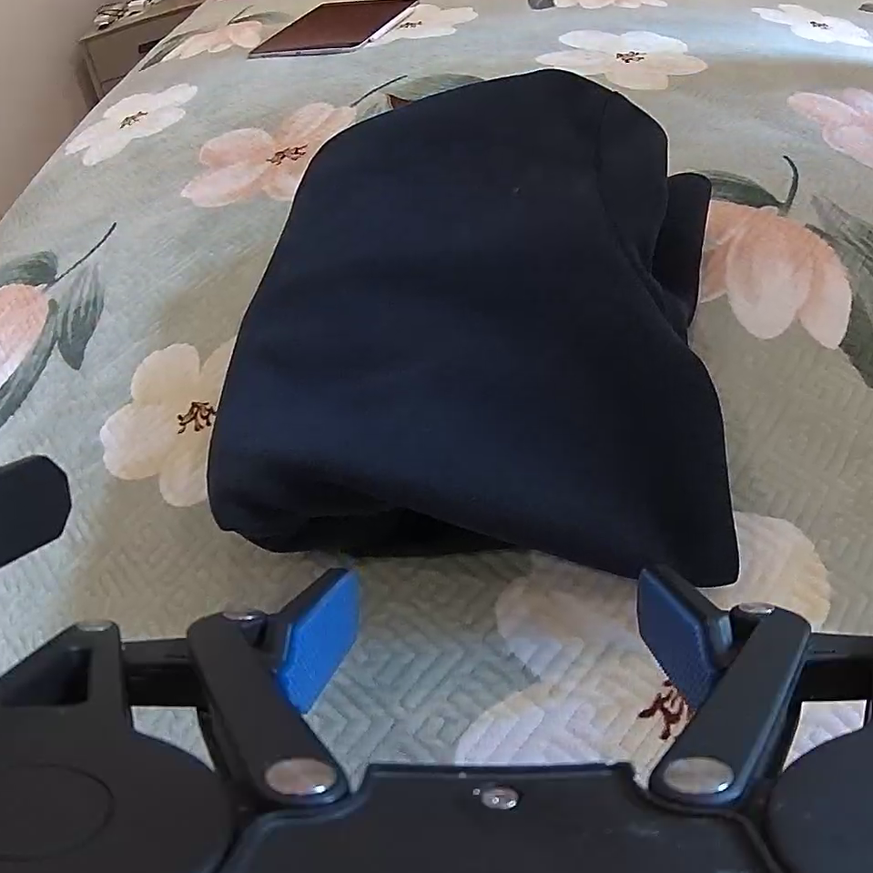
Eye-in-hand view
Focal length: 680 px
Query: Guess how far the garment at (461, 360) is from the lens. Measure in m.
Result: 0.312 metres.
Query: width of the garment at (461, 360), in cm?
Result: 23.1 centimetres.
